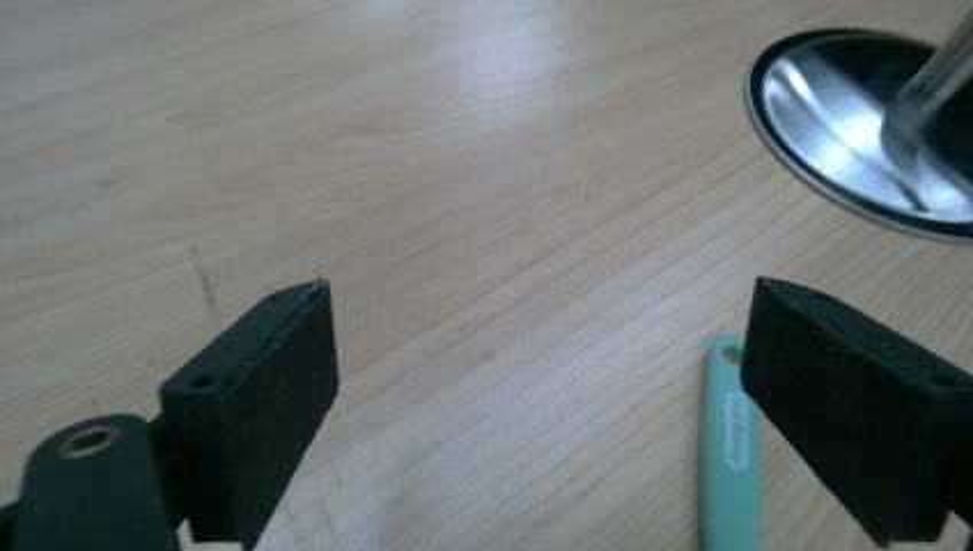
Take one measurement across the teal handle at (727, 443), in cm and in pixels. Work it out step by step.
Physical span ≈ 1.7 cm
Edge pixels: (703, 443), (760, 443)
Span in pixels = 760 - 703 = 57 px
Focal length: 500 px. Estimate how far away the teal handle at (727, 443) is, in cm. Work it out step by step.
Depth = focal length · physical span / span in pixels = 500 · 1.7 / 57 = 14.9 cm
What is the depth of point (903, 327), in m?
0.181
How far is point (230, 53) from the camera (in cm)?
25.6
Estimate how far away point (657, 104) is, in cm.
24.2
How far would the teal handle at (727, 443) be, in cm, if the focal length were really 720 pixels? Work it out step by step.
Depth = focal length · physical span / span in pixels = 720 · 1.7 / 57 = 21.5 cm
